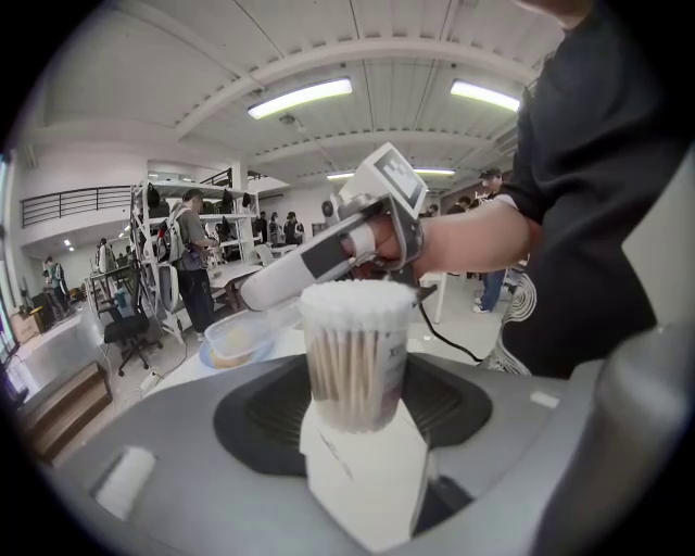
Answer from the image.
Query: is point (279,270) behind point (223,224) depth-wise
Result: no
Query: Kindly provide the distance between point (464,319) and point (343,349). (in metres) Digits only.
Result: 2.36
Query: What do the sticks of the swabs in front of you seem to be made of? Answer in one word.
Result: Wood
Query: Work out how far the container at (355,353) is from the camera's viewpoint. (in metres) Digits only.
Result: 0.06
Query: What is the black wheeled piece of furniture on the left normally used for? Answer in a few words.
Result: Sitting on
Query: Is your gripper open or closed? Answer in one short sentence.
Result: It looks closed around a clear tub.
